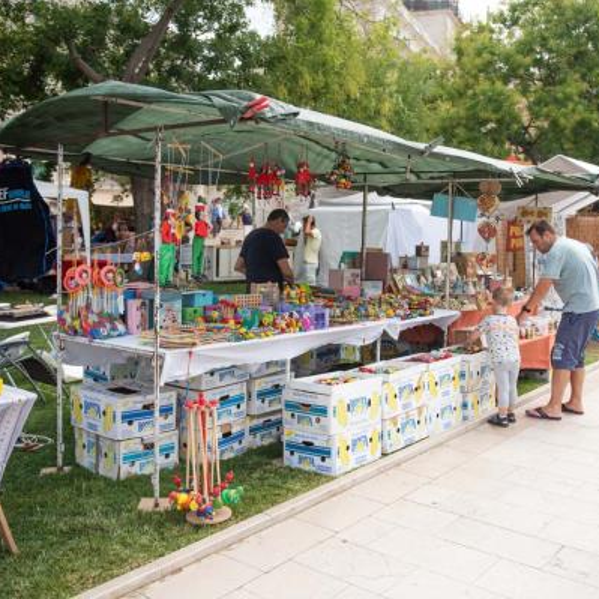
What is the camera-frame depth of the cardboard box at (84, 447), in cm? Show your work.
Edge pixels: (85, 430), (86, 469)
True size parallel to the image plane ≈ 27.6 cm
Size in pixels = √((86 - 85)² + (469 - 430)²) = 39 px
Focal length ≈ 710 px
Depth = focal length × true size / size in pixels = 710 × 27.6 / 39 = 502.5 cm
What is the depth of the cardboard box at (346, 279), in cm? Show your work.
Edge pixels: (327, 281), (360, 281)
True size parallel to the image plane ≈ 34.0 cm
Size in pixels = 360 - 327 = 33 px
Depth = focal length × true size / size in pixels = 710 × 34.0 / 33 = 731.5 cm
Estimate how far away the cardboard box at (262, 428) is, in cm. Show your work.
Edge pixels: (264, 414), (264, 446)
True size parallel to the image plane ≈ 24.9 cm
Size in pixels = 446 - 414 = 32 px
Depth = focal length × true size / size in pixels = 710 × 24.9 / 32 = 552.5 cm
